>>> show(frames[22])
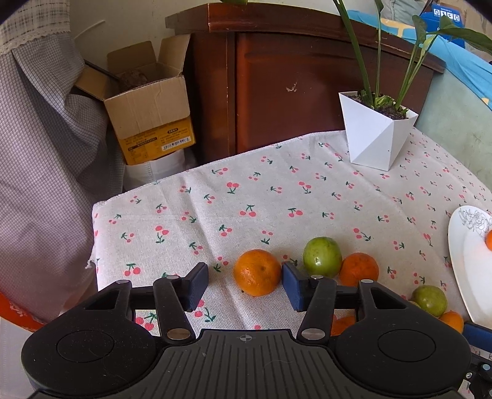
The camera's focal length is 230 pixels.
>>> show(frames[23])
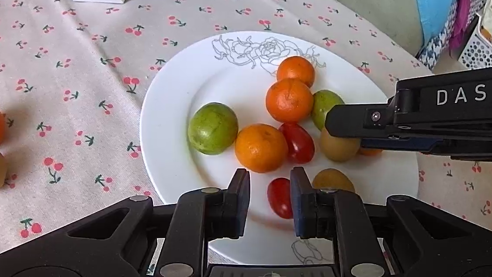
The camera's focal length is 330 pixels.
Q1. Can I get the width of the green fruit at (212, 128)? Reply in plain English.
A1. Measured across, the green fruit at (212, 128) comes to 0.030m.

